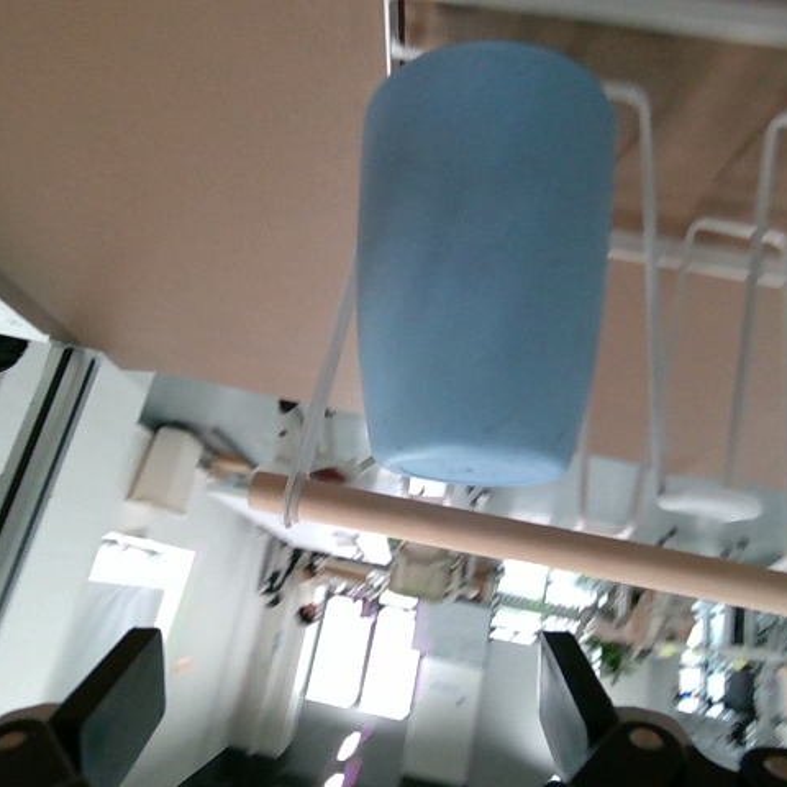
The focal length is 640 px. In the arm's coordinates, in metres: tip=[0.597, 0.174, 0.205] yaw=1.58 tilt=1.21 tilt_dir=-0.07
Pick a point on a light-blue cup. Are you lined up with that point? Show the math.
Light-blue cup: at (481, 264)
Where the gripper would land if lowered straight down: (394, 452)
Error right in the picture ≈ 0.013 m
Error up in the picture ≈ 0.025 m
Picture right, in the arm's axes = (cos(yaw), sin(yaw)) = (cos(1.58), sin(1.58)) = (-0.009, 1.000)
Picture up, in the arm's axes = (-sin(yaw), cos(yaw)) = (-1.000, -0.009)
Move = error right * picture right + error up * picture up = 0.013 * (-0.009, 1.000) + 0.025 * (-1.000, -0.009) = (-0.025, 0.013) m
Goal = tip + move = (0.597, 0.174) + (-0.025, 0.013) = (0.572, 0.187) m
Length of the move = sqrt((-0.025)^2 + 0.013^2) = 0.028 m
Lined up (within 0.02 m)? 0.028 >= 0.02, so no
